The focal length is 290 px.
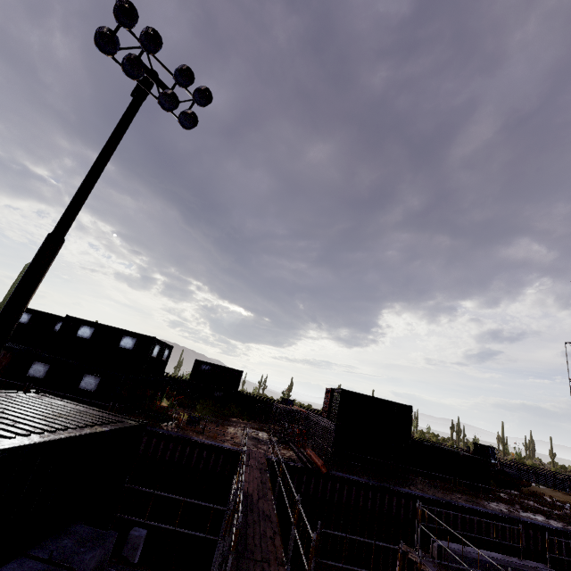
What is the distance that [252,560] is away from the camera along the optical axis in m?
6.58

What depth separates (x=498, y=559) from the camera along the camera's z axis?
891 centimetres

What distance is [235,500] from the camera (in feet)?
34.0

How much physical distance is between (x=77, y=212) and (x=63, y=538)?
245 inches

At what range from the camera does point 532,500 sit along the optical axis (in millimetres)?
23312

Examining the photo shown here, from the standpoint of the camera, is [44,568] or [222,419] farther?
[222,419]

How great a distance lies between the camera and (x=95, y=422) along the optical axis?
14.8 ft

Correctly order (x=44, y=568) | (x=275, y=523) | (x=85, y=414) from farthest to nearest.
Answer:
(x=275, y=523), (x=85, y=414), (x=44, y=568)

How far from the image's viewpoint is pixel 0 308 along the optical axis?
1068 inches

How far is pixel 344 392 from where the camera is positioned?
23578mm

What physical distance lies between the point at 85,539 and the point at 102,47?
32.0ft

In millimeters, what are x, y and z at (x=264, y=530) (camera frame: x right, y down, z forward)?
(-597, 6970, 8125)

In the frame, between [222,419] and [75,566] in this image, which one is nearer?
[75,566]

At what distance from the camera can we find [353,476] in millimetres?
17750

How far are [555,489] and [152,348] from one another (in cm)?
4311

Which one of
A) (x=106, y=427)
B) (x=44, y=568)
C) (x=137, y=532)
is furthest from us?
(x=137, y=532)

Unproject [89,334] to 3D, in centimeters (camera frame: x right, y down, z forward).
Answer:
(-1298, 322, 1892)

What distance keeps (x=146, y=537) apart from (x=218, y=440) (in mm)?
5566

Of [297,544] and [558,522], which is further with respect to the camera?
[558,522]

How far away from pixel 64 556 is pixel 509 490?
34296mm

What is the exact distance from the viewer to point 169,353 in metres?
23.5

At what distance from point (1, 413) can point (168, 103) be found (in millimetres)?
8158

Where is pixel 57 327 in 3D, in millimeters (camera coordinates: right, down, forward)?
(-16855, 3133, 21109)
